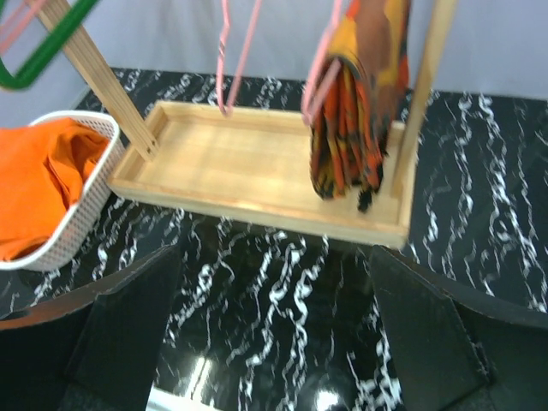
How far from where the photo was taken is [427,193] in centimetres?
60.4

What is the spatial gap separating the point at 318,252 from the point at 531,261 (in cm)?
33.2

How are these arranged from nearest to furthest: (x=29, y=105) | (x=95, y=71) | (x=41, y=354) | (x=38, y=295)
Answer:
(x=41, y=354) → (x=95, y=71) → (x=38, y=295) → (x=29, y=105)

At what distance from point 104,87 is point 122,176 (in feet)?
0.578

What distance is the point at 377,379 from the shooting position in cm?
46.5

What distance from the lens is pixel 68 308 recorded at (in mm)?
78

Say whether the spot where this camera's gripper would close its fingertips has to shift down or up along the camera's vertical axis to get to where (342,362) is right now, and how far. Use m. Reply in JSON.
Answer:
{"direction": "down", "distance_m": 0.203}

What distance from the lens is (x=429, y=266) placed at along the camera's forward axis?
1.758 ft

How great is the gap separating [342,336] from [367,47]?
1.285ft

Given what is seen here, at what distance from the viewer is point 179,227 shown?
0.641 metres

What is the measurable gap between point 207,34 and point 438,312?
2.757 feet

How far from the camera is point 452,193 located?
59.7 centimetres

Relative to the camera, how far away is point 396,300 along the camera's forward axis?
0.385 feet

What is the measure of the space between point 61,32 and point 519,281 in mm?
727

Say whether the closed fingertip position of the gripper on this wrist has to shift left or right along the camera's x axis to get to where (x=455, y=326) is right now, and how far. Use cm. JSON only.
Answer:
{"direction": "right", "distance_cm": 4.4}

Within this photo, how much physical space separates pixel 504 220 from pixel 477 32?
1.148 ft

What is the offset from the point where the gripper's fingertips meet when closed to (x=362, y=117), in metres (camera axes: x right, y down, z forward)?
(0.089, -0.113, 0.195)

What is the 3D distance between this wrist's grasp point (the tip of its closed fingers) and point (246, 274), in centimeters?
43.7

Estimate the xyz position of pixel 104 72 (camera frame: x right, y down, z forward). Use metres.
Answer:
(-0.297, -0.234, 0.569)

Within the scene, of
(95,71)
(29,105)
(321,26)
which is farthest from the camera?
(29,105)

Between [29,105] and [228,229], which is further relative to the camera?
[29,105]

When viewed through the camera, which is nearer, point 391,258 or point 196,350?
point 391,258

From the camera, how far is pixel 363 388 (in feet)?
1.515

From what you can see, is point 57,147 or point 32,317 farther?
point 57,147

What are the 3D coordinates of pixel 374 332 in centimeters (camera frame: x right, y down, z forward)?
(14.5, 18.4, 49.7)

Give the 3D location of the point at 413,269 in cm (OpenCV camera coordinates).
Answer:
(4.4, 2.0, 10.8)

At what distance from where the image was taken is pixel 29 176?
0.619 m
